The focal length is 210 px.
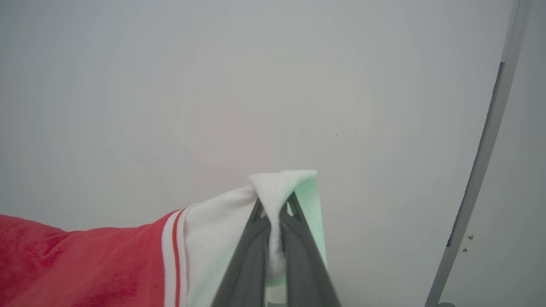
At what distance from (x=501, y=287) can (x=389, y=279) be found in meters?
0.316

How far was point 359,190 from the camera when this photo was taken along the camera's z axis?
42.9 centimetres

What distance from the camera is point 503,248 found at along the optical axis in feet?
1.530

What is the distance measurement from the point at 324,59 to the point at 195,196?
418mm

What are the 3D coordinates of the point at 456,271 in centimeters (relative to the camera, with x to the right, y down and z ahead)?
(46.1, 29.9, 51.5)

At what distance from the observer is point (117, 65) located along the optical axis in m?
0.459

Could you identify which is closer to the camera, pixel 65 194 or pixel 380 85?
pixel 380 85

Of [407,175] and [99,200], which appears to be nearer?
[407,175]

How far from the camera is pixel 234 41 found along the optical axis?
1.307 feet

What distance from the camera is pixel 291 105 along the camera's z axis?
409 mm

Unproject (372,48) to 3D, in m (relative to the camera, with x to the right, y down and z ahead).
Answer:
(0.170, -0.179, 0.357)

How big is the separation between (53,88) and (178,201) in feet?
1.415

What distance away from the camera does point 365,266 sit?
19.12 inches

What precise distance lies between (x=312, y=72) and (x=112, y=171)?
0.556 m

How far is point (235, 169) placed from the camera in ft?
1.552

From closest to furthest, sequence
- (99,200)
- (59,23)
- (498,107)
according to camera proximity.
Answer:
(498,107) → (59,23) → (99,200)

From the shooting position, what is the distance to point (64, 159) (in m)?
0.575

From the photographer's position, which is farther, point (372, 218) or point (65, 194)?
point (65, 194)

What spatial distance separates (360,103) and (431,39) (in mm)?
146

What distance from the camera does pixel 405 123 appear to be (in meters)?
0.374

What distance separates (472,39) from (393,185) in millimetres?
274

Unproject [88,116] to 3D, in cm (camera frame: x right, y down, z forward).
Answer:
(-45.9, -9.3, 51.4)

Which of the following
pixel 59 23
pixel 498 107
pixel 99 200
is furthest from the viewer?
pixel 99 200
